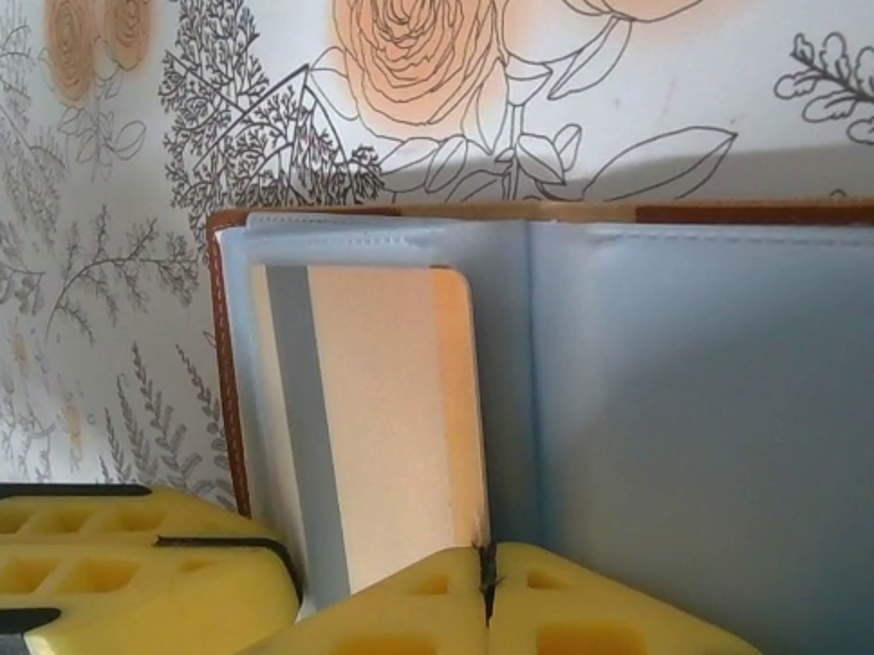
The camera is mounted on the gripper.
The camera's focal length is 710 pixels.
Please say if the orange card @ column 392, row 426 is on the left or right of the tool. Left!
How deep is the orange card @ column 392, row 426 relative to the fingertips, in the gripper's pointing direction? Looks like 0.7 inches.
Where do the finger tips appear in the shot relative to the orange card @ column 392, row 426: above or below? The finger tips appear below the orange card @ column 392, row 426 in the shot.
